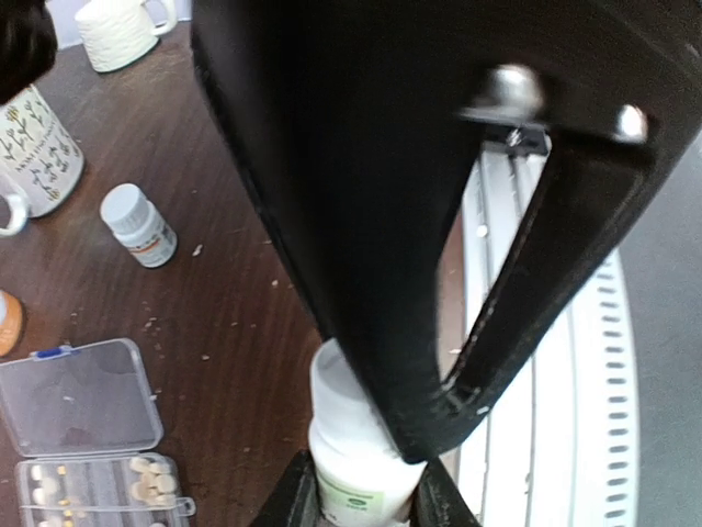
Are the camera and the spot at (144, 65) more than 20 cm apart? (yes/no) Yes.
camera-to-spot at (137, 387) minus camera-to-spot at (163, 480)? 3.0 cm.
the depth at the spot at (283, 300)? 22.6 cm.
